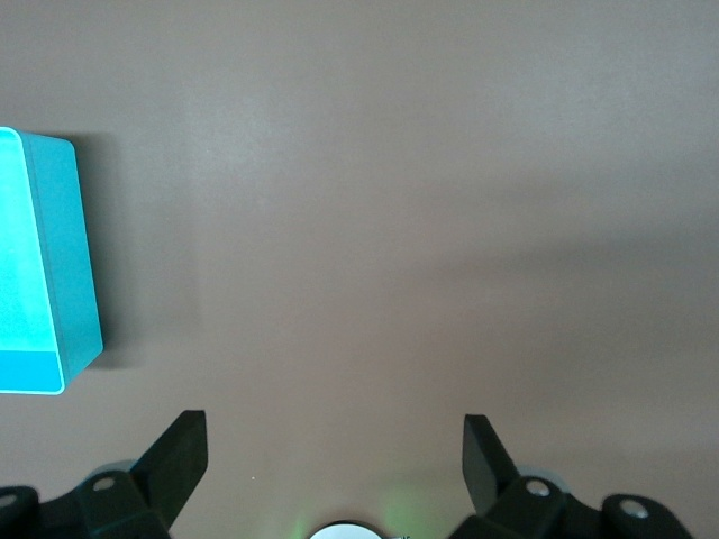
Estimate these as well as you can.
Q1. In this picture, how far from the camera is the teal bin at pixel (62, 281)?
A1. 54.4 cm.

Q2. i need the depth for point (451, 468)
A2. 67.3 cm.

Q3. closer one? point (545, 168) / point (456, 446)
A3. Point (545, 168).

Q4. Could you estimate how far point (60, 353) is from the camera?
A4. 54.3 cm.

Q5. does point (235, 80) sit further than 80 cm away from the lens
A5. No.

Q6. How far does point (100, 510) lie from the point of view of this shot?
A6. 9.4 cm.

